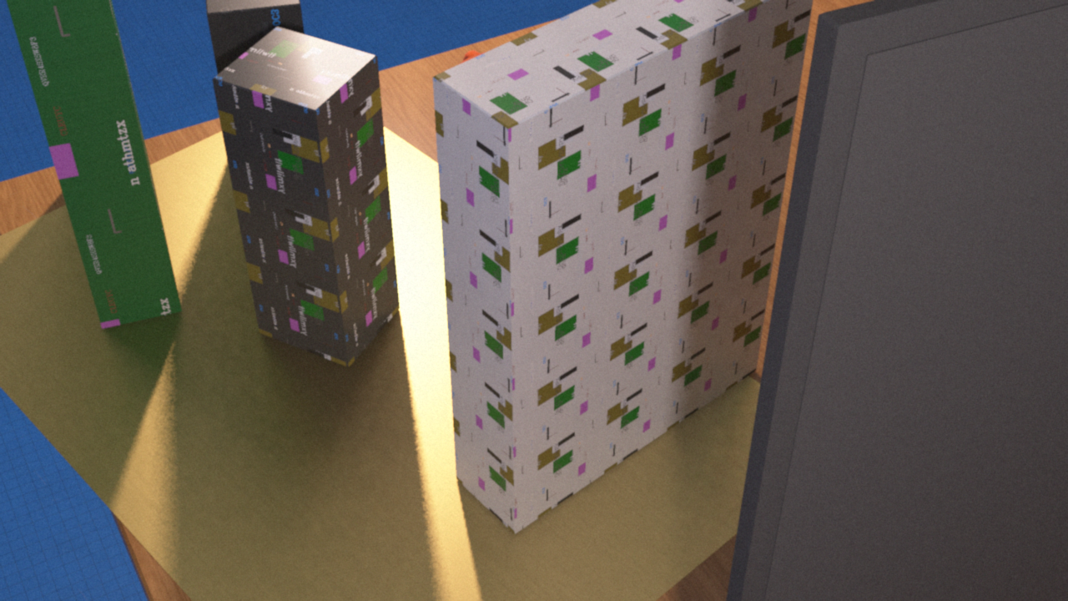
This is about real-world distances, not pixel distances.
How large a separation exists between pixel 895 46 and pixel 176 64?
7.569 feet

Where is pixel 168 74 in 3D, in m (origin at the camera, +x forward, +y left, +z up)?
(2.452, 0.649, 0.400)

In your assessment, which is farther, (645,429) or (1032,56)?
(645,429)

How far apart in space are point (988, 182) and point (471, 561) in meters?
0.501

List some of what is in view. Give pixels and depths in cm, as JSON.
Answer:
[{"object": "box", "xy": [608, 231], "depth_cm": 71.4}]

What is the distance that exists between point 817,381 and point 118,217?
617 millimetres

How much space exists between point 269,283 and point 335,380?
76 mm

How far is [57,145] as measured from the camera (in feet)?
2.763

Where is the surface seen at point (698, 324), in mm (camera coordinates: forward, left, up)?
(829, -99, -14)

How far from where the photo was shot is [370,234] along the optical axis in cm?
88.5

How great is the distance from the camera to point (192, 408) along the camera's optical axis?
2.920 ft

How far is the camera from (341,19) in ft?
8.492

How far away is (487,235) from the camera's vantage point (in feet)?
2.222

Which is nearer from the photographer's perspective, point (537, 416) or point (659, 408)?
point (537, 416)

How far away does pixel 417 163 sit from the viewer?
1.083 metres

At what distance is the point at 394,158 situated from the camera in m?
1.088

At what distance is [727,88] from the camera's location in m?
0.717

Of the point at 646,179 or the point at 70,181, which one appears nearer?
the point at 646,179
